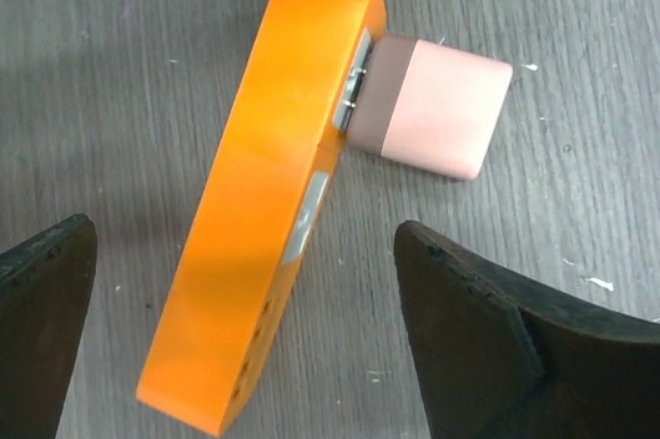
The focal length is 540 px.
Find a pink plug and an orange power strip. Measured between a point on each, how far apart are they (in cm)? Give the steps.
Pink plug: pixel (431, 95), depth ≈ 17.6 cm
Orange power strip: pixel (325, 14), depth ≈ 16.6 cm
Offset in the image plane ≈ 4.3 cm
Depth offset = 17.6 − 16.6 = 1.0 cm
Straight-line distance = √(offset in the image plane² + depth offset²) = √(4.3² + 1.0²) = 4.4 cm
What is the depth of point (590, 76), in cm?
18.7
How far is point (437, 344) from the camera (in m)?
0.114
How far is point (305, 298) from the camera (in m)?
0.213
